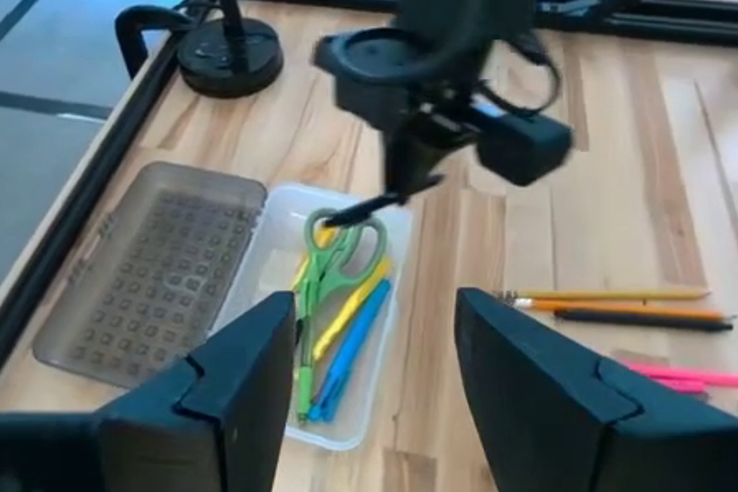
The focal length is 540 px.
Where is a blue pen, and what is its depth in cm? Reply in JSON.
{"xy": [322, 410], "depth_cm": 40.7}
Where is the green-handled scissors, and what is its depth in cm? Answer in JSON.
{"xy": [327, 276], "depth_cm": 46.6}
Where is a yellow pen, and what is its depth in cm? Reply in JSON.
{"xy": [364, 291], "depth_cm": 46.2}
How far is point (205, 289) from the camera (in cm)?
47.7
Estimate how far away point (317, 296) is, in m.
0.456
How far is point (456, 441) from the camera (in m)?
0.399
